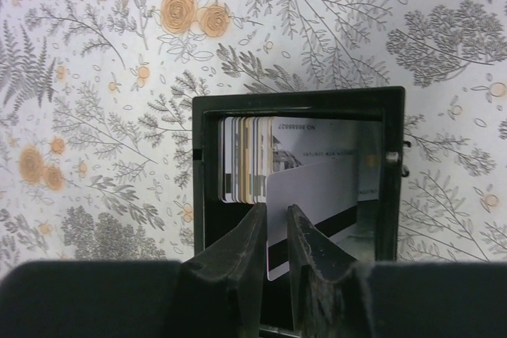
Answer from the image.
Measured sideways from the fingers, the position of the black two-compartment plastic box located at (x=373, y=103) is 2 inches to the right.
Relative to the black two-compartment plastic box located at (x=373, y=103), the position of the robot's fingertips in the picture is lower.
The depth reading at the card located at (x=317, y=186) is 7 inches.
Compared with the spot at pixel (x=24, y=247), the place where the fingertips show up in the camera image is higher.
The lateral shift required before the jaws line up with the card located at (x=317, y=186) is 1 inch to the right.
